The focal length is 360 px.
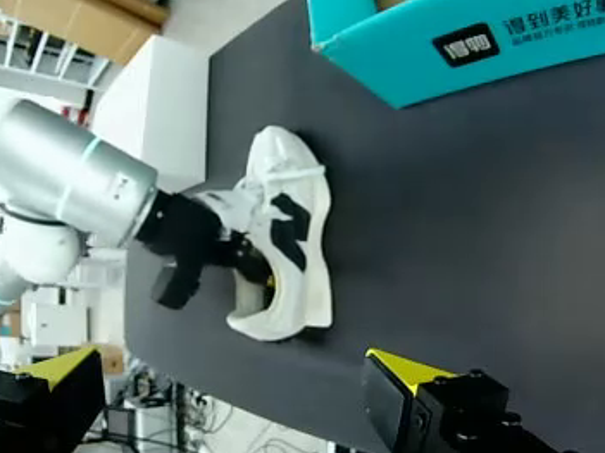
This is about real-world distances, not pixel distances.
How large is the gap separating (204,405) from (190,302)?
1447mm

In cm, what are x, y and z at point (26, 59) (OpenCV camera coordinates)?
(-361.3, -233.8, 351.3)

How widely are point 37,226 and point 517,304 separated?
1.667 feet

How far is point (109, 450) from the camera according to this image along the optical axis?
6.360 ft

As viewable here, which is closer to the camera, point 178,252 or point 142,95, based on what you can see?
point 178,252

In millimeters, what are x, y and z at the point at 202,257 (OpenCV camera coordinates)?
(-104, 32, 370)

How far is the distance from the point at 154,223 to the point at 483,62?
1.221 feet

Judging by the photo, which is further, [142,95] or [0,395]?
[142,95]

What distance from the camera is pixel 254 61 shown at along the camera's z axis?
625 millimetres

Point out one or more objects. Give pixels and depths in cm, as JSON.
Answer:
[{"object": "shoebox", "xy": [490, 19], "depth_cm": 24.1}, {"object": "shoe", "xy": [283, 235], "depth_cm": 42.4}]

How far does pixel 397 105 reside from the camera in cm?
41.1

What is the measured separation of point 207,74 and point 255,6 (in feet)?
5.353

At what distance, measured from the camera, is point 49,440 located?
6.0cm

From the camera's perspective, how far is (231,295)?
590 mm

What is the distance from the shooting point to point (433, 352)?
357 mm

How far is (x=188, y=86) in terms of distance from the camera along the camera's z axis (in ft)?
2.224

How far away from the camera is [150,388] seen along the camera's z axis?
1.999 m

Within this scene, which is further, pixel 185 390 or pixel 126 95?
pixel 185 390
